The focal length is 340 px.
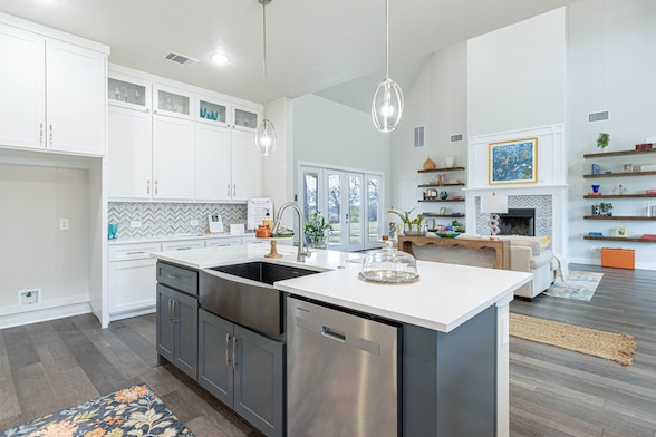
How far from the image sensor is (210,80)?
430 cm

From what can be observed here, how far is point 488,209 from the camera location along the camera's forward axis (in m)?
4.72

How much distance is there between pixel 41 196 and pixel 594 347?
220 inches

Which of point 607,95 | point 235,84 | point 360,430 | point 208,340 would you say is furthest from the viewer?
point 607,95

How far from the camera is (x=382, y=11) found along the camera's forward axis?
9.31 feet

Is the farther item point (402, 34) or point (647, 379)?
point (402, 34)

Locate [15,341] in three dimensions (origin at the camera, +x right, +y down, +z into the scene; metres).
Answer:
(-2.84, 1.12, 3.06)

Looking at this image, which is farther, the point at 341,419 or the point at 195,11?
the point at 195,11

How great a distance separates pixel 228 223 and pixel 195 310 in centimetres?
304

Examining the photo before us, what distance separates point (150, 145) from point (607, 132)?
8.30 m

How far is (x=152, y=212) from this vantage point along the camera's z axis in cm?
437

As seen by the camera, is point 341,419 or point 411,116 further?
point 411,116

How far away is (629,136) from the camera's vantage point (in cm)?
661

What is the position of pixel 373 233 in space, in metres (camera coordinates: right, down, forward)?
(1.27, 0.42, 9.54)

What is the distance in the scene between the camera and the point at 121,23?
2978mm

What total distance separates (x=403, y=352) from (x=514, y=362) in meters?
2.05

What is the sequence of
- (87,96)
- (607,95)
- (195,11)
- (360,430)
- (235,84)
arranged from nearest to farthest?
1. (360,430)
2. (195,11)
3. (87,96)
4. (235,84)
5. (607,95)

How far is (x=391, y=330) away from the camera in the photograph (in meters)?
1.18

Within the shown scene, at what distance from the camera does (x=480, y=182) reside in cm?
808

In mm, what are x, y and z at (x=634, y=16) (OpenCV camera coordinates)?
(5985, -3960, 6608)

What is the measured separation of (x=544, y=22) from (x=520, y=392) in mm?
8072

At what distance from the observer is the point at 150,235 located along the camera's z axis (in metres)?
4.33

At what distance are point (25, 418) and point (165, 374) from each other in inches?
31.1
